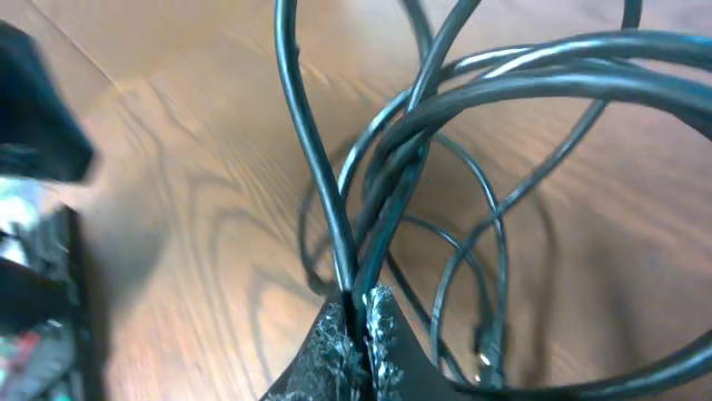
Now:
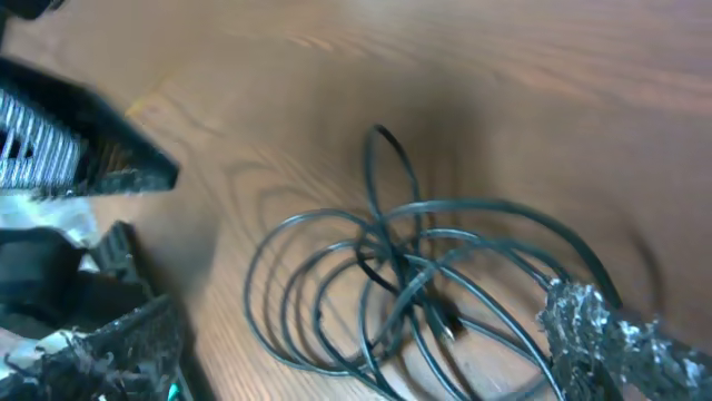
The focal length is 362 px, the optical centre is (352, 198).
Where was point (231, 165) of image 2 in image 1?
[198, 175]
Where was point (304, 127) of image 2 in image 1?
[280, 154]
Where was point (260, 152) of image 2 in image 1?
[231, 168]
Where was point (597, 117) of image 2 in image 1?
[564, 220]
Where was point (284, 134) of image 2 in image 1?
[259, 156]
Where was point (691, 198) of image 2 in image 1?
[636, 328]
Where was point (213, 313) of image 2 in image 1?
[137, 333]
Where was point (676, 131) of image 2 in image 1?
[634, 254]
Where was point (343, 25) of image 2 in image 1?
[343, 60]
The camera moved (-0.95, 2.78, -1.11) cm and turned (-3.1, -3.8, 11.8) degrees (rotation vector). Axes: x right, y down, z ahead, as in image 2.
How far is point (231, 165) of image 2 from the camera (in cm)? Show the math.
In image 1: (198, 175)
Lens distortion: small
Corrected for the turn = (198, 175) rotated by (3.1, 3.8, -11.8) degrees = (222, 185)
Shift in y = 185 − 165 = 20 px
Pixels from centre = 185 − 198 = -13 px
Depth = (focal length × move down − pixels from centre × move ahead) ÷ shift = (362 × 2.78 − (-13) × (-1.11)) ÷ 20 = (1006.36 − 14.43) ÷ 20 = 991.93 ÷ 20 = 49.6 cm
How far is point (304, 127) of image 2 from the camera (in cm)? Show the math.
In image 1: (280, 154)
Lens distortion: small
Corrected for the turn = (280, 154) rotated by (3.1, 3.8, -11.8) degrees = (295, 148)
Shift in y = 148 − 127 = 21 px
Pixels from centre = 148 − 198 = -50 px
Depth = (focal length × move down − pixels from centre × move ahead) ÷ shift = (362 × 2.78 − (-50) × (-1.11)) ÷ 21 = (1006.36 − 55.5) ÷ 21 = 950.86 ÷ 21 = 45.3 cm
